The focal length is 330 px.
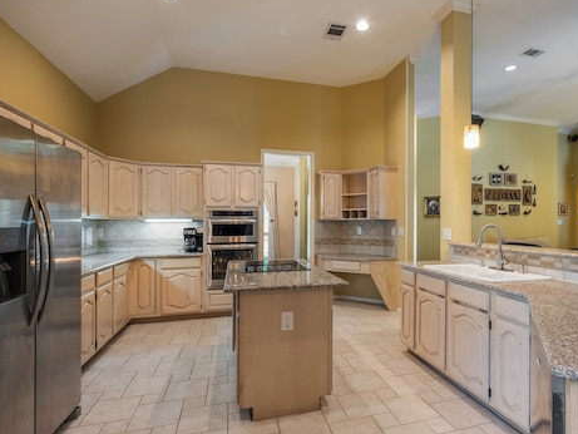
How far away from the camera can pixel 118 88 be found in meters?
4.95

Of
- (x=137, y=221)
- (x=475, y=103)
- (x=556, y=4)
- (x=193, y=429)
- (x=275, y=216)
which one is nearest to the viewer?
(x=193, y=429)

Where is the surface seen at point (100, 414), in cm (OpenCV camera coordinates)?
(-126, 135, 238)

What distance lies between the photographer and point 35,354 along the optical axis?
1.92 meters

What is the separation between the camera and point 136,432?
2.15m

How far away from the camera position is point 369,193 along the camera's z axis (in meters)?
4.92

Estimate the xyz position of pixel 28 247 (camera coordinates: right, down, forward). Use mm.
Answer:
(-1312, 165, 1881)

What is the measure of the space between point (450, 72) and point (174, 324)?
4447mm

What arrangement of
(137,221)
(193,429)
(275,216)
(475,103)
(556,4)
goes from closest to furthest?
(193,429), (556,4), (137,221), (475,103), (275,216)

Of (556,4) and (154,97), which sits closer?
(556,4)

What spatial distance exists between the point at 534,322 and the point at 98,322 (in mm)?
3548

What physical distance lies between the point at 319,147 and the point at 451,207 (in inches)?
106

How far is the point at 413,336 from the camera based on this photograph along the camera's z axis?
2.92 m

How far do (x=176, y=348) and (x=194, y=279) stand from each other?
3.71 ft

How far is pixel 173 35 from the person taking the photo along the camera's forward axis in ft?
14.3

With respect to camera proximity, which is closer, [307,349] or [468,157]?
[307,349]

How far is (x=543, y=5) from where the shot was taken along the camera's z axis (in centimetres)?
321

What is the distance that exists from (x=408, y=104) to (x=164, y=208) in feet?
11.9

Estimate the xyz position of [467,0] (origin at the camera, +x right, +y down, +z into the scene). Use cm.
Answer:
(184, -221, 328)

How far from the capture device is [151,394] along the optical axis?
2624 millimetres

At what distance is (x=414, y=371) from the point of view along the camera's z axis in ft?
8.95

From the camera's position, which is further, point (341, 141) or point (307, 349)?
point (341, 141)

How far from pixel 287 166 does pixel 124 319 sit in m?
4.95
